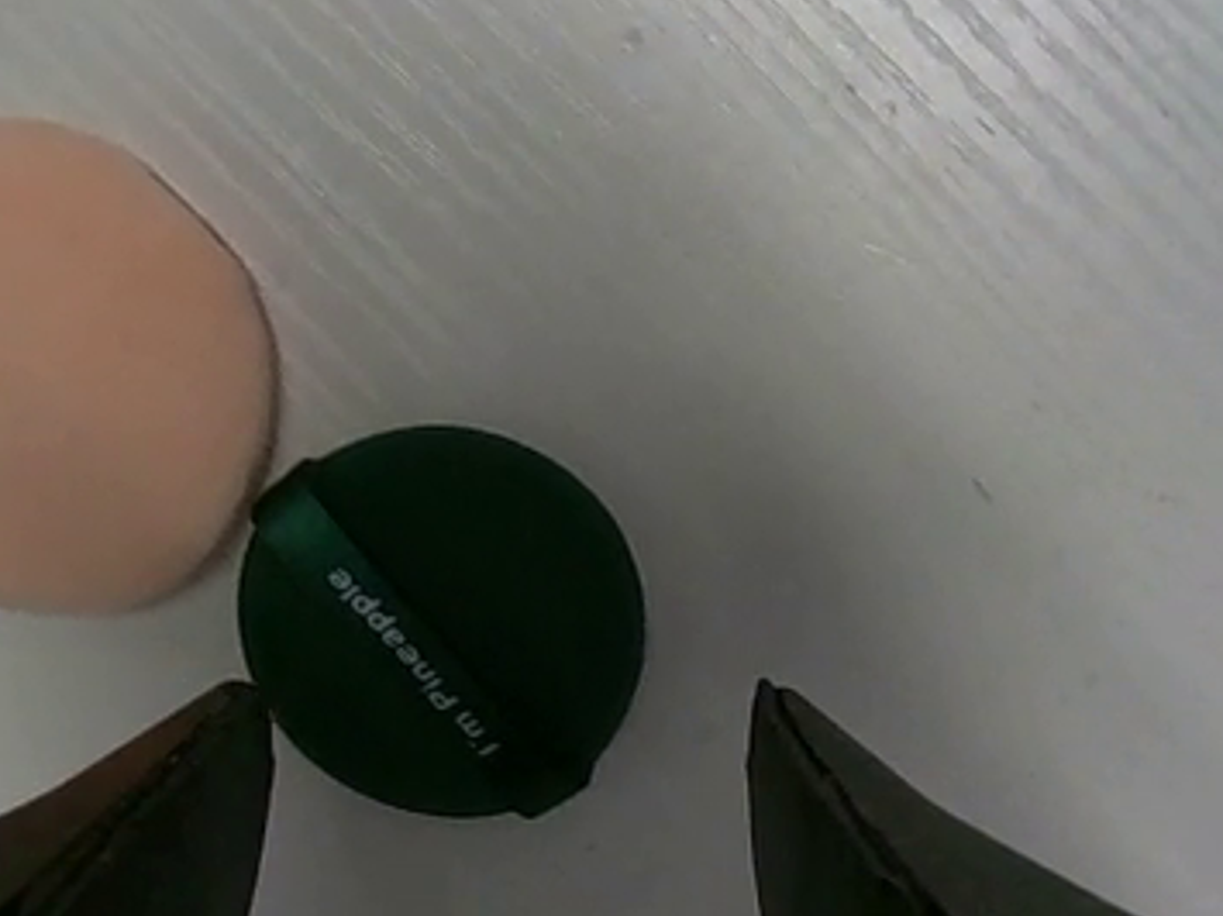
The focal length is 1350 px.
Give your best guess for how wide the dark green round disc @ column 446, row 618 is. Give it in cm. Just the number.
5.2
The peach disc @ column 36, row 363 from the dark green round disc @ column 446, row 618, distance (cm)? Just the number.
5.8
